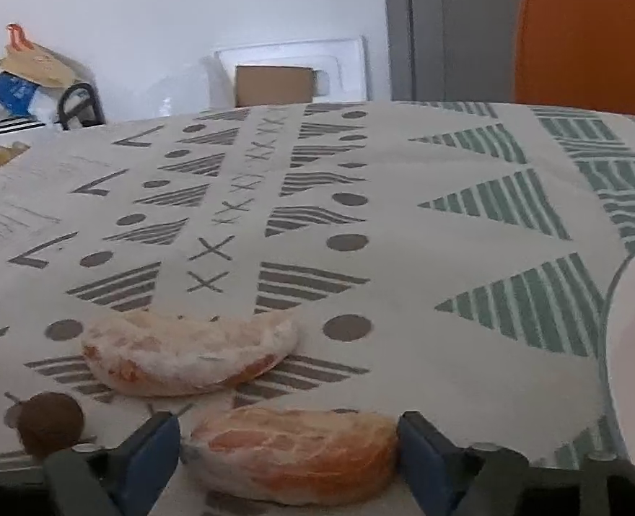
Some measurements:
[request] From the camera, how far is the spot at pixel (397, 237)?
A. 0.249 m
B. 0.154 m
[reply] A.
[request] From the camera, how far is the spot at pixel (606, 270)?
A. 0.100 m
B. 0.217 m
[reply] B.
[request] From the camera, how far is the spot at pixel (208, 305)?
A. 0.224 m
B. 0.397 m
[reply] A.
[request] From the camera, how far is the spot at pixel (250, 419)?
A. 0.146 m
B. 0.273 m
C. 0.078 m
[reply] A.
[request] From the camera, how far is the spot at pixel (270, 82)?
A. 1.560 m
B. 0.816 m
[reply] A.
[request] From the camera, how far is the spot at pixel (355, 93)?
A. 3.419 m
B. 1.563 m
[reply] B.
